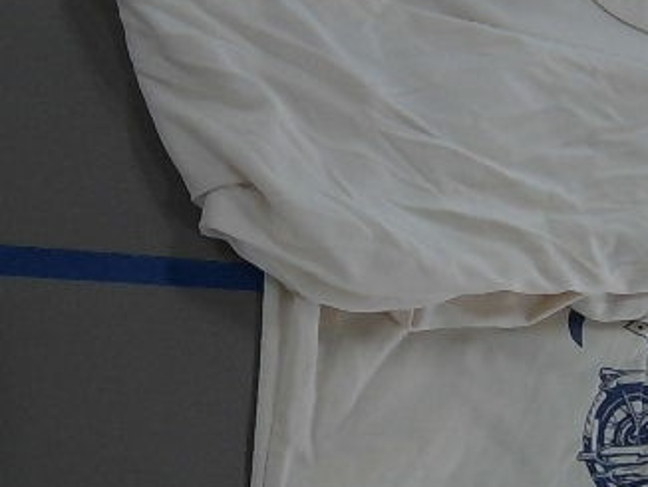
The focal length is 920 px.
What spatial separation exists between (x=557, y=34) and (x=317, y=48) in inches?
4.49

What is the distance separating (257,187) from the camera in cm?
32.6

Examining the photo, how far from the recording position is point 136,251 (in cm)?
31.6

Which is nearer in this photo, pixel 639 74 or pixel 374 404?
pixel 374 404

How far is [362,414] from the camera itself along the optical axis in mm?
326

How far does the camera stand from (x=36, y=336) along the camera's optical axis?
0.297 m

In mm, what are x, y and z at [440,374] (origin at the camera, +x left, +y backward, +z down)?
(-43, -341, 49)

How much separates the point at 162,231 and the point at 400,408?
105 mm

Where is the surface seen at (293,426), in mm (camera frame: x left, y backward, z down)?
(11, -315, 63)

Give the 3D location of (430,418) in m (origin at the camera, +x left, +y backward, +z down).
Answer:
(-0.039, -0.334, 0.064)

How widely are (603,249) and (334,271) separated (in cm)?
12.3

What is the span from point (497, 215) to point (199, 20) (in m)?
0.132

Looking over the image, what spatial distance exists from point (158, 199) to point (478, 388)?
136 millimetres

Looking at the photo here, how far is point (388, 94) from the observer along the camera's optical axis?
1.190ft

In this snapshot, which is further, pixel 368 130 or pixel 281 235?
pixel 368 130

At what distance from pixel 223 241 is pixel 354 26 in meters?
0.103

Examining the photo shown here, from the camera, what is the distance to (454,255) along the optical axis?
33.9cm

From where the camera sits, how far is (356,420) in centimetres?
32.4

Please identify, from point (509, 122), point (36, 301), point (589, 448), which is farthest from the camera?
point (509, 122)

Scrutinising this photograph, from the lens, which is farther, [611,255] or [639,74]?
[639,74]

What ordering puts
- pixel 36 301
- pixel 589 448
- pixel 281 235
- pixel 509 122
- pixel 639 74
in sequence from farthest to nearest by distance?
pixel 639 74 > pixel 509 122 > pixel 589 448 > pixel 281 235 > pixel 36 301

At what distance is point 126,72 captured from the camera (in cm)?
33.3

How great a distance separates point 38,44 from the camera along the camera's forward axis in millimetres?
325
